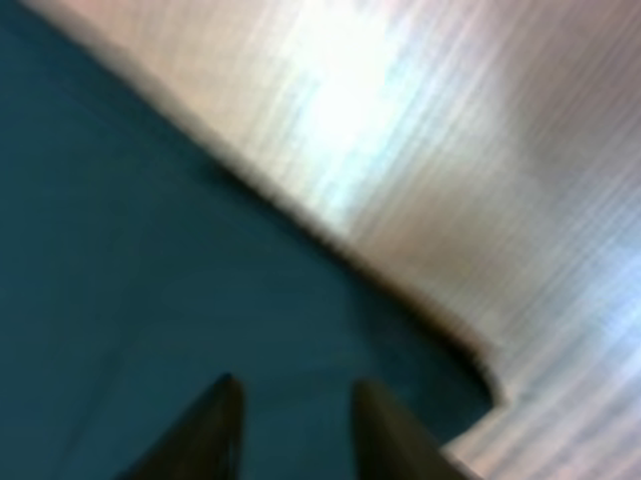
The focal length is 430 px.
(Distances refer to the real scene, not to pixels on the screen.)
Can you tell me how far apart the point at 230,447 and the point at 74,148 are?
16.3cm

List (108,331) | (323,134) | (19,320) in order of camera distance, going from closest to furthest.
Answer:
(323,134), (108,331), (19,320)

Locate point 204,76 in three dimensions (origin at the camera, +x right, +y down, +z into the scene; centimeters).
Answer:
(-4.3, -6.1, 15.7)

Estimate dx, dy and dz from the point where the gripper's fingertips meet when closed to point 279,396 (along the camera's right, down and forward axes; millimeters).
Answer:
(-12, 35, 96)

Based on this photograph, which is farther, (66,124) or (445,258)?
(66,124)

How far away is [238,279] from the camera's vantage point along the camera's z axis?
7.04 inches

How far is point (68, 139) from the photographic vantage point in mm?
185

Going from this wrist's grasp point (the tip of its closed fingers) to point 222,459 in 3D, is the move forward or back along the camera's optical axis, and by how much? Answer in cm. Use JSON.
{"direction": "back", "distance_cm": 2.4}

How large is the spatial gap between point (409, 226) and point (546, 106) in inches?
2.13

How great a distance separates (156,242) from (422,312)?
0.377 feet

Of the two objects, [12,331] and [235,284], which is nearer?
[235,284]

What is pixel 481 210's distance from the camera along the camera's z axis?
14.3cm

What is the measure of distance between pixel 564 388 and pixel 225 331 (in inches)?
5.16

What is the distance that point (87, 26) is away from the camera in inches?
6.53

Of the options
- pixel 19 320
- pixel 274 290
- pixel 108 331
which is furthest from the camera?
pixel 19 320

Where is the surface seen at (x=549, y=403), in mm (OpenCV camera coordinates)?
(80, 57, 155)

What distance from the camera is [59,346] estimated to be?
8.99 inches

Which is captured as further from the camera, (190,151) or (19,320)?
(19,320)

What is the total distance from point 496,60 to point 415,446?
11.2 centimetres

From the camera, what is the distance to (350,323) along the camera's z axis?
169mm

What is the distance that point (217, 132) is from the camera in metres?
0.163

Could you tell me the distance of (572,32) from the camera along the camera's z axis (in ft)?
0.400

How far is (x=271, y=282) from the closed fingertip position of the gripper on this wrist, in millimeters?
83

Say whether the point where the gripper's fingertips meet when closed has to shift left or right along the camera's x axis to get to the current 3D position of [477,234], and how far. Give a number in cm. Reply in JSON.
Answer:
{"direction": "right", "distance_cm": 5.7}

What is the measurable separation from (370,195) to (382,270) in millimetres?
28

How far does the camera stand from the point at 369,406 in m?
0.077

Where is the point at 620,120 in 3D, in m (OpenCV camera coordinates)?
(0.084, -0.033, 0.125)
